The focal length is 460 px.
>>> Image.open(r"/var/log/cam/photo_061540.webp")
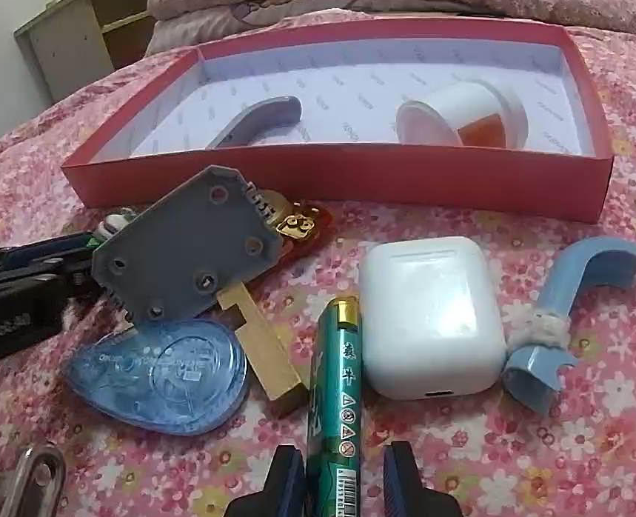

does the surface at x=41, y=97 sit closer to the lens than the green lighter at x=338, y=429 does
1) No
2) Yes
1
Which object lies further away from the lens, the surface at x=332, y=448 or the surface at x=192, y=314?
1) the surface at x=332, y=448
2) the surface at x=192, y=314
2
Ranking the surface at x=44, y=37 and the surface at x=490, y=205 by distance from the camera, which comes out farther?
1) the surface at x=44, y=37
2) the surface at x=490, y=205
1
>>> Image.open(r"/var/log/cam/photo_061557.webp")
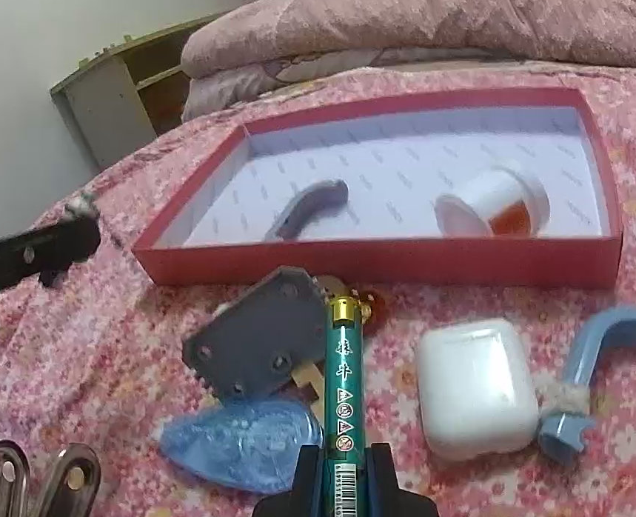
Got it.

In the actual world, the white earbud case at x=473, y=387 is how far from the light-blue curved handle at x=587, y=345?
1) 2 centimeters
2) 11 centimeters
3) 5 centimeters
3
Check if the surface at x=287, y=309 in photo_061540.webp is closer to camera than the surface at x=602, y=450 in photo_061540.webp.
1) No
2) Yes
1
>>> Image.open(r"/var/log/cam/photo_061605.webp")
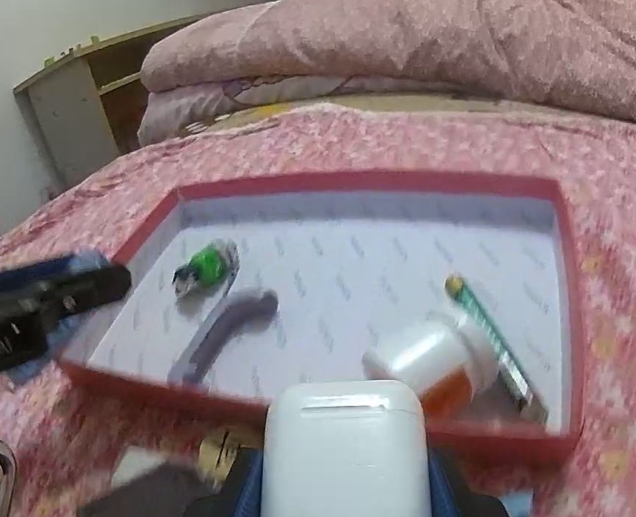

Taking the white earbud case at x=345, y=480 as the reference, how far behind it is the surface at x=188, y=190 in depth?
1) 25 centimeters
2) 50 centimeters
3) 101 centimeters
1
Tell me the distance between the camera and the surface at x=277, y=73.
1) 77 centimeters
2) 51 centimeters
1
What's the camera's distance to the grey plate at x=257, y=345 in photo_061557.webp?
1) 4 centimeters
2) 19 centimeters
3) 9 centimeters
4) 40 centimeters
2
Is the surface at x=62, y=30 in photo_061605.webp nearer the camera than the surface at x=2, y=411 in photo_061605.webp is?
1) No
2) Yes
1
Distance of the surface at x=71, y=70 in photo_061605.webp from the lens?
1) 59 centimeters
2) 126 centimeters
2
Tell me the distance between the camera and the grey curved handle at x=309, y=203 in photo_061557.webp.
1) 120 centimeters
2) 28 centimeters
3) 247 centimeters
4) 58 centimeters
2
